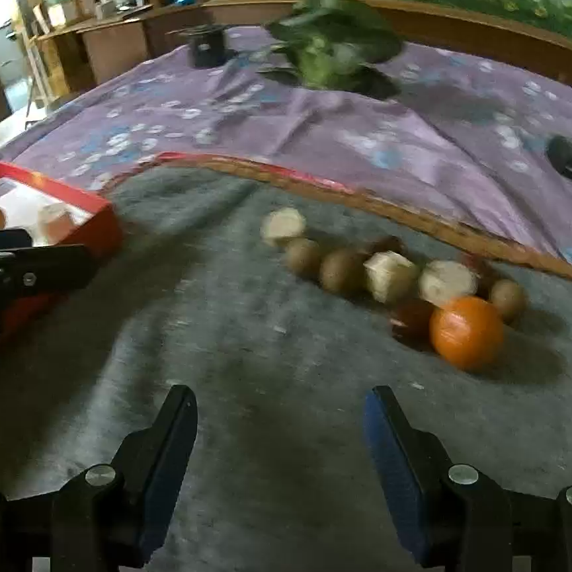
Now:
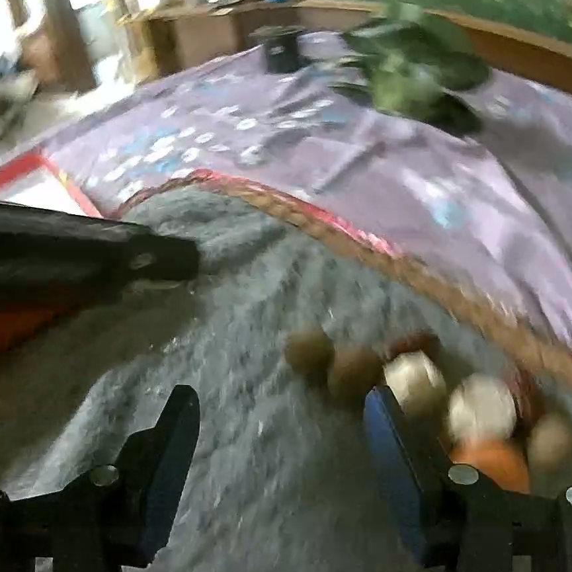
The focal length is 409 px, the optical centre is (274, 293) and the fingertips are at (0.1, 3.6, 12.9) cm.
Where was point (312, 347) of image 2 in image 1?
[306, 259]
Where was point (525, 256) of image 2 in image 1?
[454, 181]
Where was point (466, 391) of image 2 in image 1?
[433, 270]
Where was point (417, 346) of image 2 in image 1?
[386, 248]
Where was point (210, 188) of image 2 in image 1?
[179, 165]
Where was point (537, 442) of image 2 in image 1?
[496, 297]
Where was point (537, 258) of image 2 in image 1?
[465, 181]
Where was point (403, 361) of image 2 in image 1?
[379, 256]
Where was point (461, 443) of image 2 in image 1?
[437, 304]
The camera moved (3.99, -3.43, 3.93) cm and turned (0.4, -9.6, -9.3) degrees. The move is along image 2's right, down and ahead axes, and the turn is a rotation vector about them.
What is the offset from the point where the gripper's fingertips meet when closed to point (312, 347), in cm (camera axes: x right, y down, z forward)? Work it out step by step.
Same point in image 1: (306, 259)
Lens distortion: small
With the camera's turn undone = (306, 259) rotated by (-0.4, 9.6, 9.3) degrees = (381, 272)
Shift in y = 272 - 347 = -75 px
Pixels from centre = 272 - 293 = -21 px
Depth = (focal length · move down - pixels from centre · move ahead) / shift = (409 · (-3.43) - (-21) · 3.93) / (-75) = (-1402.87 - (-82.53)) / (-75) = -1320.34 / (-75) = 17.6 cm
Right of the camera = (x - centre x) · depth / focal length = (312 - 274) · 17.6 / 409 = 1.6 cm
Down from the camera = (y - centre y) · depth / focal length = (347 - 293) · 17.6 / 409 = 2.3 cm
From the fingertips = (right, down, depth) - fingertips = (1.6, 2.3, 17.6) - (0.1, 3.6, 12.9) = (1.5, -1.3, 4.7) cm
Between the fingers? no
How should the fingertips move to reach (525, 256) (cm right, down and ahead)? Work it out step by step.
Same point in image 1: (454, 181)
Lens distortion: too large to triangulate
Depth by eye ≈ 21.0 cm
Right of the camera ≈ 14.9 cm
Down from the camera ≈ -2.2 cm
From the fingertips = (right, down, depth) - fingertips = (14.9, -2.2, 21.0) - (0.1, 3.6, 12.9) = (14.8, -5.8, 8.1) cm
Between the fingers? no
